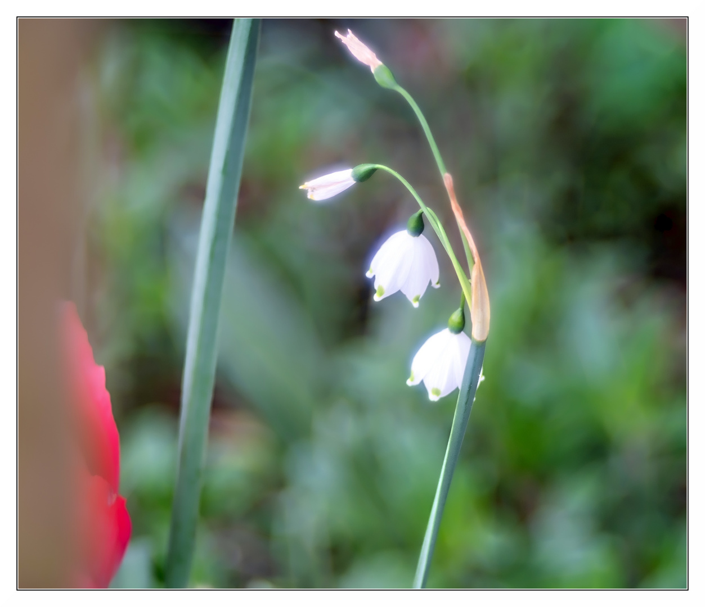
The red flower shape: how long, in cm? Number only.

8

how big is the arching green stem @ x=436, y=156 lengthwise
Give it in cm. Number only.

5

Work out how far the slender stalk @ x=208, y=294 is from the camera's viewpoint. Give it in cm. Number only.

22

